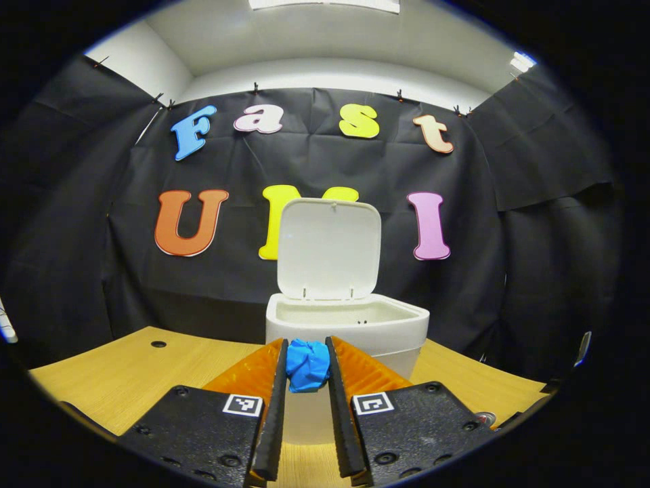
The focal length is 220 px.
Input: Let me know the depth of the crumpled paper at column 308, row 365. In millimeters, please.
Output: 110
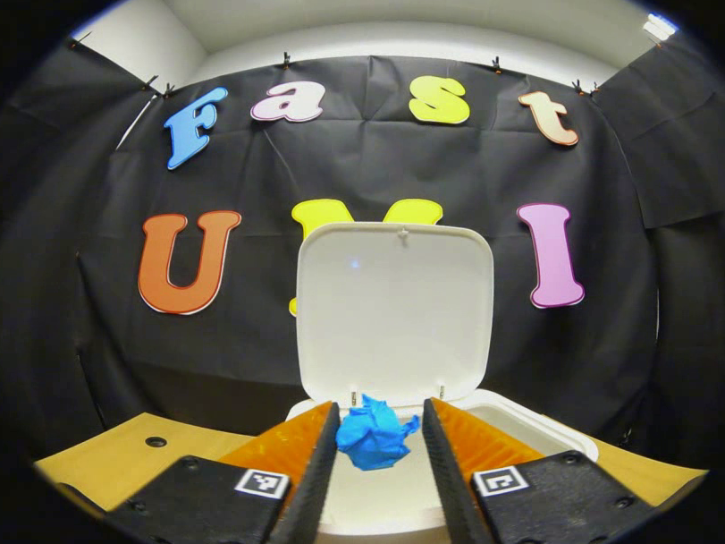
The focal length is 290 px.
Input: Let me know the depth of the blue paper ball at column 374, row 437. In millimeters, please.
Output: 121
